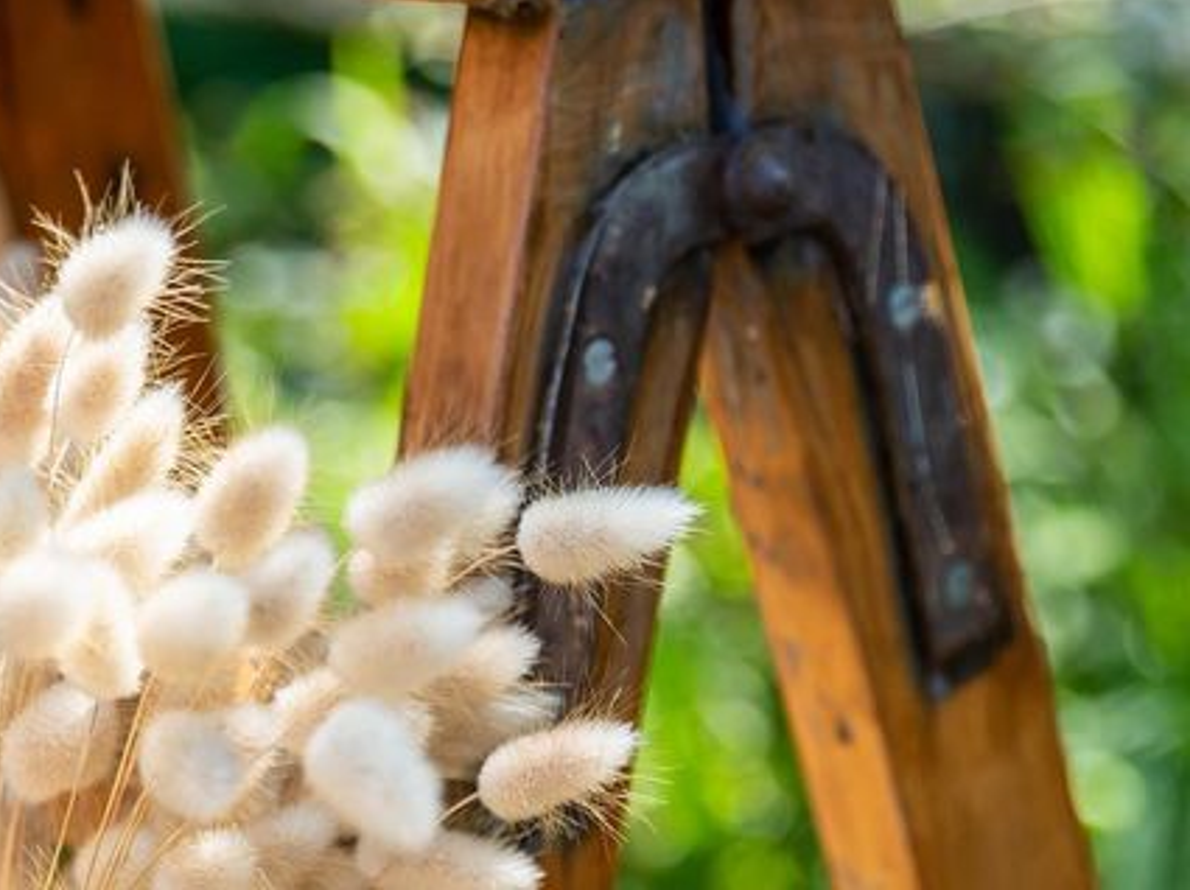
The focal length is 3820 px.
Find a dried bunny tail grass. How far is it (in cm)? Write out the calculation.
Position in the image: (600, 533)
Edges: (519, 549), (695, 510)
Apparent span = sqrt((695 - 519)^2 + (549 - 510)^2) = 180 px
Physical span ≈ 3.6 cm
Depth = focal length * physical span / apparent span = 3820 * 3.6 / 180 = 76.4 cm
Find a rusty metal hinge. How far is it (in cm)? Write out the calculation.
Position in the image: (886, 342)
Edges: (634, 169), (998, 645)
Apparent span = sqrt((998 - 634)^2 + (645 - 169)^2) = 599 px
Physical span ≈ 13.7 cm
Depth = focal length * physical span / apparent span = 3820 * 13.7 / 599 = 87.4 cm
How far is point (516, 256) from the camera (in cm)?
82.8
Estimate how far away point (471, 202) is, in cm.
83.9
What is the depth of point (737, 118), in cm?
86.8
